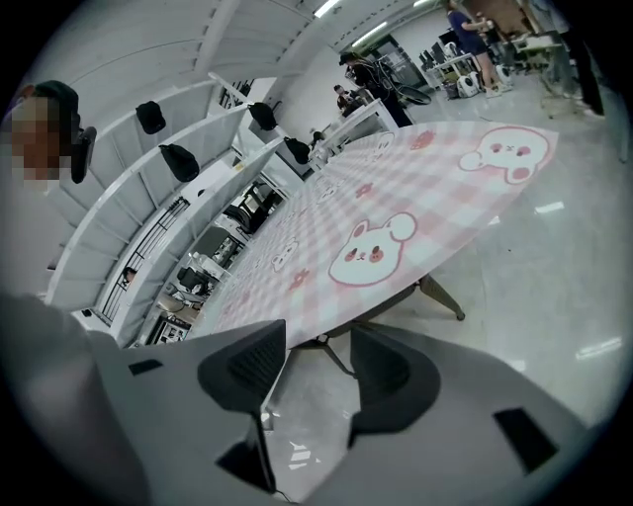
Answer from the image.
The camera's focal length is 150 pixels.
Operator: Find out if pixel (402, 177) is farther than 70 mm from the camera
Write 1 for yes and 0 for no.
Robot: 1
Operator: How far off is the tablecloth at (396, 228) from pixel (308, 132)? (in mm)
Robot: About 5069 mm.
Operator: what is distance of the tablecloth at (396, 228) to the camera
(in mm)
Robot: It's roughly 115 mm from the lens.
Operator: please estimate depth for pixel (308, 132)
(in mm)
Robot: The depth is 3772 mm.
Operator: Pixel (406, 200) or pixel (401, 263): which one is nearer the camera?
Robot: The nearer one is pixel (401, 263).
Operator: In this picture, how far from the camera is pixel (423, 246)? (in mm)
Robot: It's 85 mm away.
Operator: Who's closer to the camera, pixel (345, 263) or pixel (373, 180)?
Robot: Pixel (345, 263) sits closer.
